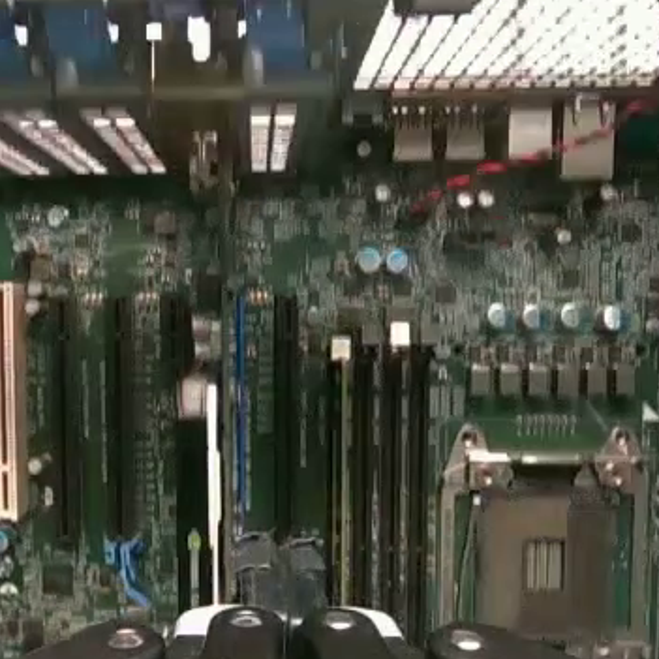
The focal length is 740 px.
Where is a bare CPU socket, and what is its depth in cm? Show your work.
Pixel: (541, 547)
Edge pixels: (445, 533), (642, 536)
Apparent size = √((642 - 445)² + (536 - 533)²) = 197 px
Real size ≈ 7.3 cm
Distance = focal length × real size / apparent size = 740 × 7.3 / 197 = 27.4 cm
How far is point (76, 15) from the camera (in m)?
0.146
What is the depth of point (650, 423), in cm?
27.0
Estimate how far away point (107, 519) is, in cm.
27.7
